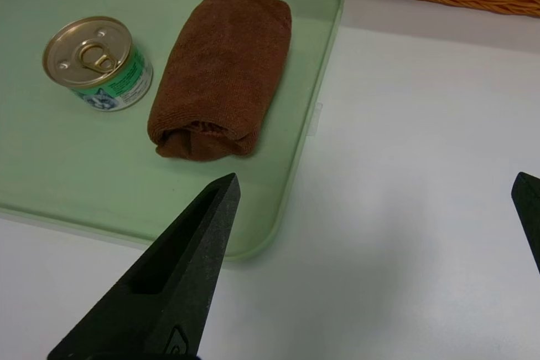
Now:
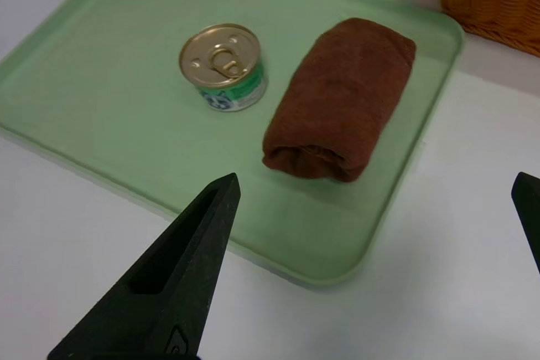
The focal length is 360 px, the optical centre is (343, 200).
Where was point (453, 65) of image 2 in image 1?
[336, 21]
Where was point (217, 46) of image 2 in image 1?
[84, 42]
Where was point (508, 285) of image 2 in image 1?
[419, 221]
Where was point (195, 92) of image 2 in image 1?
[76, 96]
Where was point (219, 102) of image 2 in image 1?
[101, 102]
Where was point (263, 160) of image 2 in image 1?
[157, 150]
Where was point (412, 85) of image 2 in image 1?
[300, 49]
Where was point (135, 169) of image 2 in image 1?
[23, 189]
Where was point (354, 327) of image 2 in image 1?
[280, 293]
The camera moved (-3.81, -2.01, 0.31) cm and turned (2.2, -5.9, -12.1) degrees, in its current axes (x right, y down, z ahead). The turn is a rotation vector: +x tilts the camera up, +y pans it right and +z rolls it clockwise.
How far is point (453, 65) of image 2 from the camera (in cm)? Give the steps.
Match in image 1: (336, 21)
Lens distortion: small
With the camera's turn undone = (336, 21) rotated by (-2.2, 5.9, 12.1) degrees = (409, 43)
Shift in x = 409 − 453 = -44 px
Pixels from centre = 409 − 343 = 66 px
Depth = (focal length × move right − pixels from centre × move ahead) ÷ shift = (360 × (-3.81) − 66 × 0.31) ÷ (-44) = (-1371.6 − 20.46) ÷ (-44) = -1392.06 ÷ (-44) = 31.6 cm
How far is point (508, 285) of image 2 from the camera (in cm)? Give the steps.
Match in image 1: (419, 221)
Lens distortion: small
With the camera's turn undone = (419, 221) rotated by (-2.2, 5.9, 12.1) degrees = (451, 256)
Shift in x = 451 − 508 = -57 px
Pixels from centre = 451 − 343 = 108 px
Depth = (focal length × move right − pixels from centre × move ahead) ÷ shift = (360 × (-3.81) − 108 × 0.31) ÷ (-57) = (-1371.6 − 33.48) ÷ (-57) = -1405.08 ÷ (-57) = 24.7 cm
